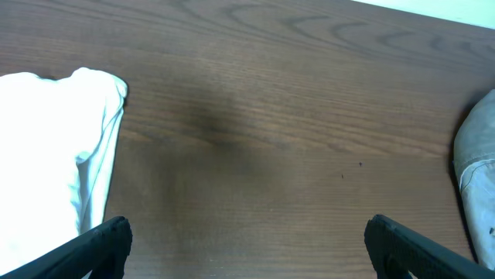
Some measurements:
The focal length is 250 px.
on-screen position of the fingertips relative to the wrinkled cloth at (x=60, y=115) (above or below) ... Below.
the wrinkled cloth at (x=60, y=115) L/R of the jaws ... Left.
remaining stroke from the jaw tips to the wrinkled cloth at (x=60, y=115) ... 0.178m.
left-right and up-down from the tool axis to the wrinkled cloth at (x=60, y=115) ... Left by 0.201m, then down by 0.021m.
